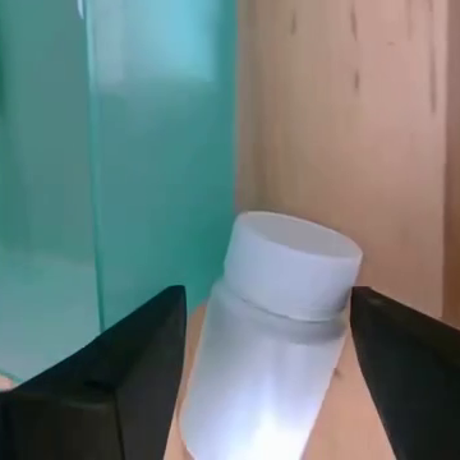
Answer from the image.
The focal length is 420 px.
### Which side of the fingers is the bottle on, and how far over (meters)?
Left: 0.002 m.

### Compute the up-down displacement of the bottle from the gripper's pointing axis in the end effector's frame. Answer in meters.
Down: 0.005 m.

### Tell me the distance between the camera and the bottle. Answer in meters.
Approximately 0.100 m.

